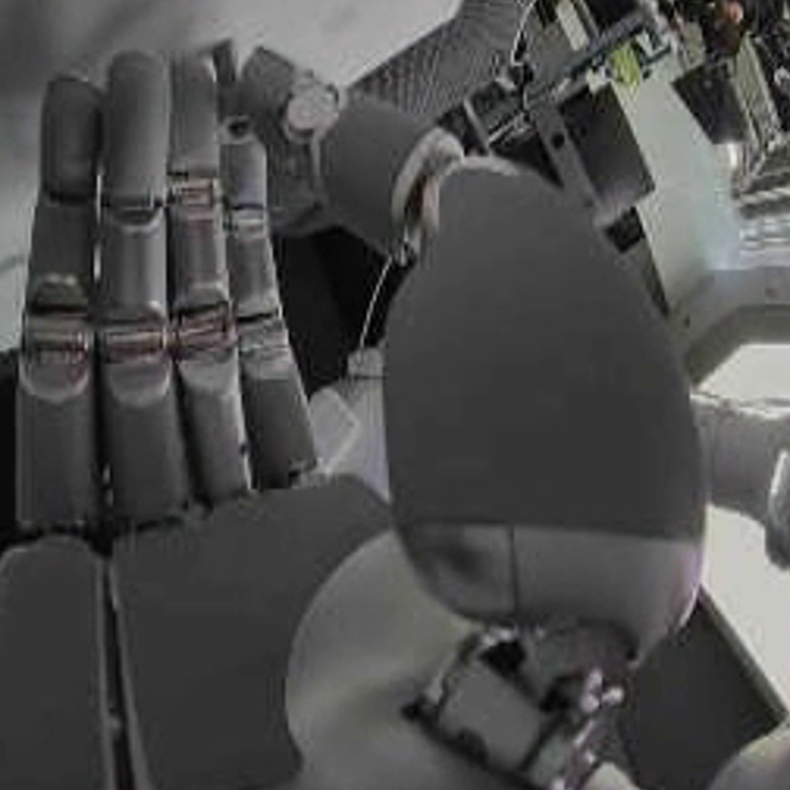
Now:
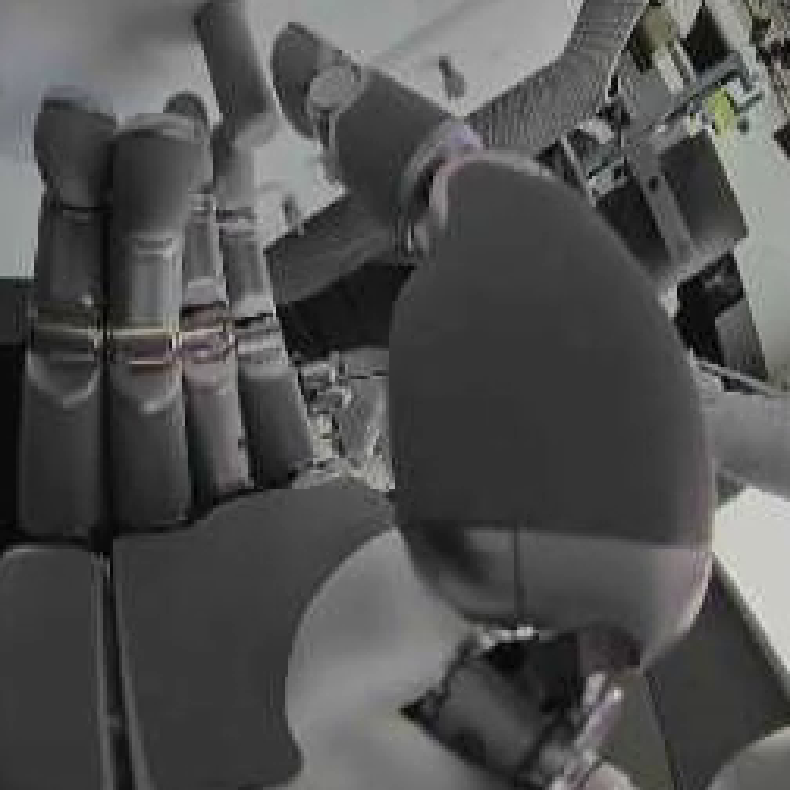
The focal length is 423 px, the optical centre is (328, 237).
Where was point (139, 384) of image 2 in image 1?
moved
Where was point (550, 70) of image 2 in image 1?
[441, 35]
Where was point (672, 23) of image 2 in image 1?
out of view
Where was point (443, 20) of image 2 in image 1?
out of view
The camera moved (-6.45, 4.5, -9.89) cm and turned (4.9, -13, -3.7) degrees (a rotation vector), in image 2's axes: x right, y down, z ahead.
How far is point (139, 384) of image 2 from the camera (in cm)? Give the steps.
In image 1: it moved, so can't triangulate
Depth by eye ~ 7.8 cm
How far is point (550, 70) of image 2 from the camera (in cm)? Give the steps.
In image 1: (441, 35)
Lens distortion: too large to triangulate
Depth by eye ~ 36.3 cm
